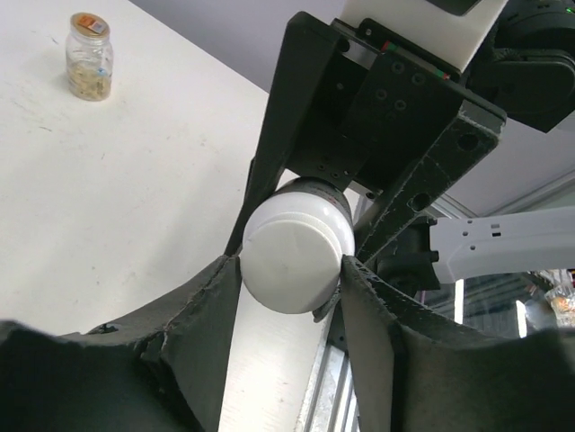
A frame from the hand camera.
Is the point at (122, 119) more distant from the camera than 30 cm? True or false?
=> True.
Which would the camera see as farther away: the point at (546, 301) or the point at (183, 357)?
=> The point at (546, 301).
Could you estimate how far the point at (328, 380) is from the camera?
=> Approximately 43.1 cm.
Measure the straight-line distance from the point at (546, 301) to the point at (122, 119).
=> Approximately 85.4 cm.
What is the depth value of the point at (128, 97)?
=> Approximately 48.5 cm.
